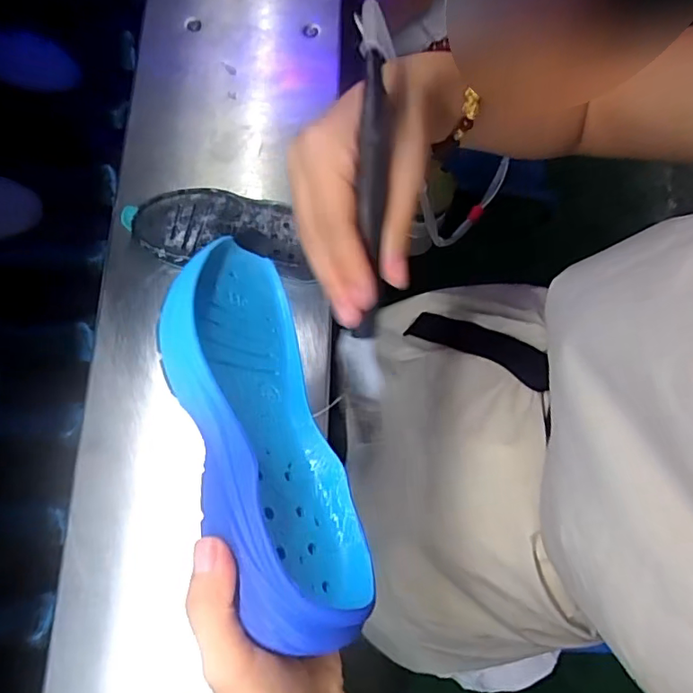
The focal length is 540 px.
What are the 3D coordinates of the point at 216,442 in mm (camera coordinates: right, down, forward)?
(-61, 45, 253)

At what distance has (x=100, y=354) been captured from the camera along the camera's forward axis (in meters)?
0.552

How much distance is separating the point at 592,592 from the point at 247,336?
230mm

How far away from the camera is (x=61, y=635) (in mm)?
474

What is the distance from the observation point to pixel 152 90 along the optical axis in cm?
63.3

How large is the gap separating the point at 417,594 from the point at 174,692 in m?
0.229

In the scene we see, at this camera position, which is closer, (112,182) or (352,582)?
(352,582)

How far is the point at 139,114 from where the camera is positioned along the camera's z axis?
620mm

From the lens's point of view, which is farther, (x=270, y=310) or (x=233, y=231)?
(x=233, y=231)

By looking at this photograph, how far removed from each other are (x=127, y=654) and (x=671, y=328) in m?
0.502

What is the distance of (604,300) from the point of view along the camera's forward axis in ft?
0.897

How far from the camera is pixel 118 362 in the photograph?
54.6 cm

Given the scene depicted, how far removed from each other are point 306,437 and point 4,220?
0.512 meters

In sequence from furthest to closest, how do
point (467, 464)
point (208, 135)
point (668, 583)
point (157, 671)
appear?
point (208, 135) → point (157, 671) → point (467, 464) → point (668, 583)

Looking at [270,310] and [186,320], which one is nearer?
[186,320]

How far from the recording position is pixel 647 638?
23.7 centimetres

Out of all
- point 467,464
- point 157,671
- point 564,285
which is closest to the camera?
point 564,285

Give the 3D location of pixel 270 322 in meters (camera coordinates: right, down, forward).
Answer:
(-0.049, -0.015, 0.345)

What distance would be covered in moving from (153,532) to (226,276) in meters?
0.298

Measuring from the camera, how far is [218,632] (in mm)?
210

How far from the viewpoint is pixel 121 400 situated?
0.536m

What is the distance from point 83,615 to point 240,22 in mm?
683

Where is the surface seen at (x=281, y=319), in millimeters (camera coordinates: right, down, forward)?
(-42, -18, 351)
